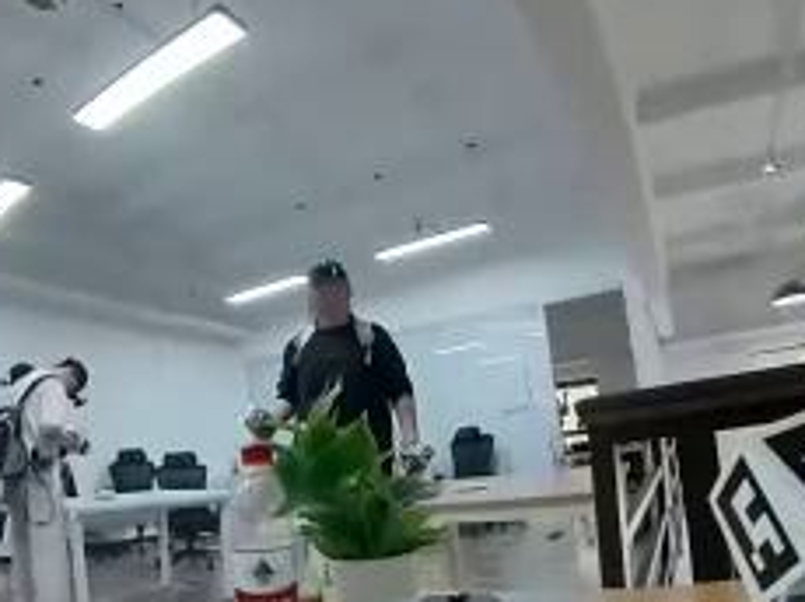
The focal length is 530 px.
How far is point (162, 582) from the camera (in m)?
4.041
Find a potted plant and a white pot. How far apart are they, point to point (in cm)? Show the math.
Potted plant: at (355, 505), depth ~ 55.2 cm
White pot: at (362, 586), depth ~ 55.2 cm
Gap across the image ~ 9.4 cm
Depth gap = 55.2 - 55.2 = 0.0 cm
Distance = sqrt(gap across the image**2 + depth gap**2) = sqrt(9.4**2 + 0.0**2) = 9.4 cm
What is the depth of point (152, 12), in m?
2.775
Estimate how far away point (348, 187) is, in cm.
537.7
